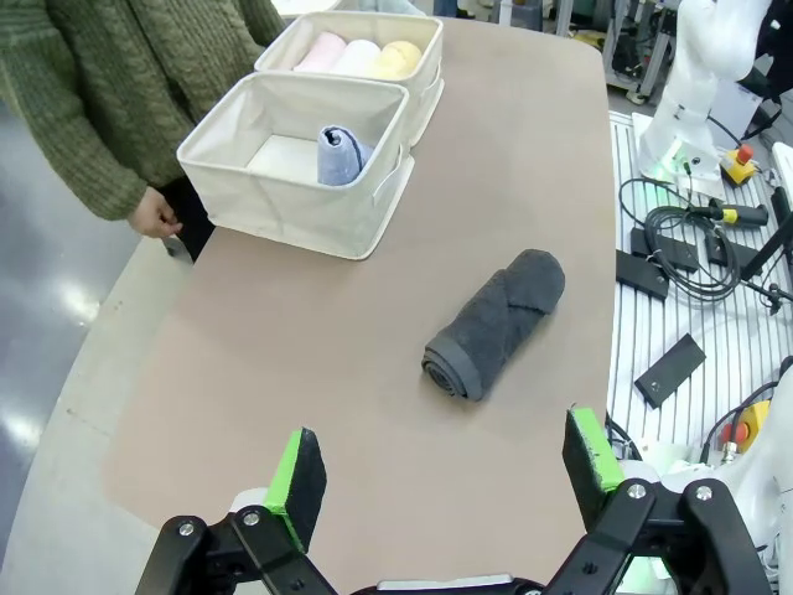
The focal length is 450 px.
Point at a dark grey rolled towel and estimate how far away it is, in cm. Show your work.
Location: (497, 326)
Opposite edges: (471, 298), (521, 344)
Size in pixels = sqrt((521 - 471)^2 + (344 - 298)^2) = 68 px
Physical size: about 7.8 cm
Depth = focal length * physical size / size in pixels = 450 * 7.8 / 68 = 51.6 cm
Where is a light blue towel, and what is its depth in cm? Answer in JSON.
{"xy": [337, 155], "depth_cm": 46.1}
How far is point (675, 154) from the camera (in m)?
0.819
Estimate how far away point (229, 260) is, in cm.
62.4
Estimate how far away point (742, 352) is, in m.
0.657
